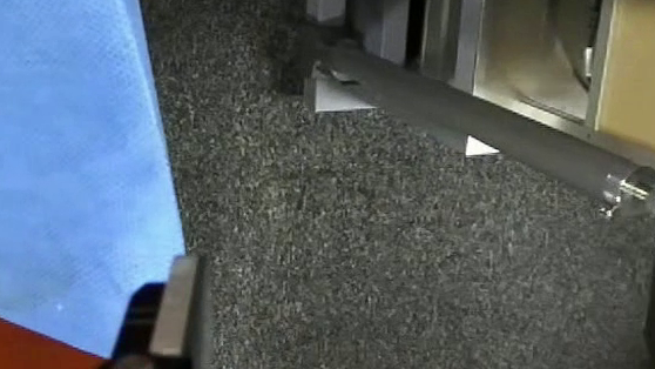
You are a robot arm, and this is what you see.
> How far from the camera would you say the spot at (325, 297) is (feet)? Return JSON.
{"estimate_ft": 5}
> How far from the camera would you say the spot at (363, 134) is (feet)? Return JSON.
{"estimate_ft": 4}
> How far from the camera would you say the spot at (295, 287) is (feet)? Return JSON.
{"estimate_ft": 4}
